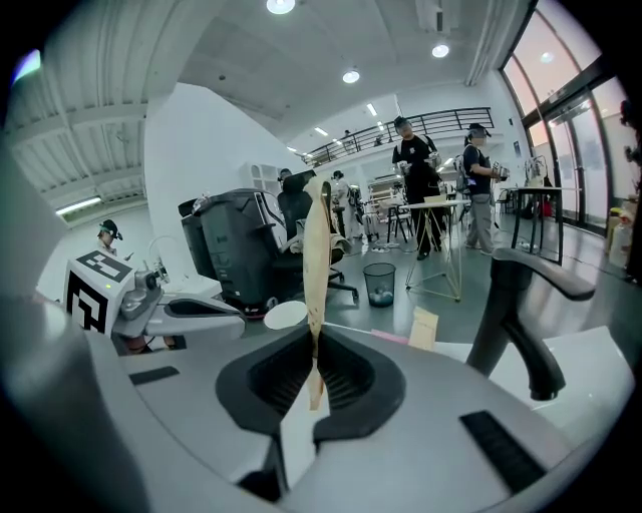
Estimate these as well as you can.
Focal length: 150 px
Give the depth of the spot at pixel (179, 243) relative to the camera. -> around 984 millimetres
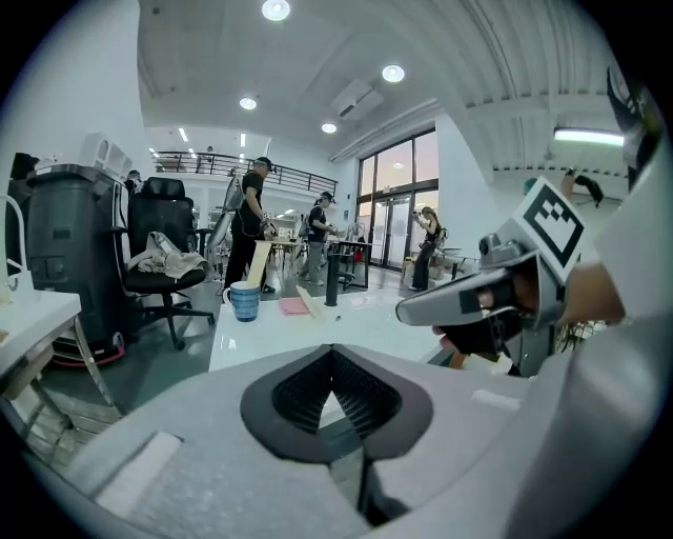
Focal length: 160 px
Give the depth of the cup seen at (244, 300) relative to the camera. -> around 353 millimetres
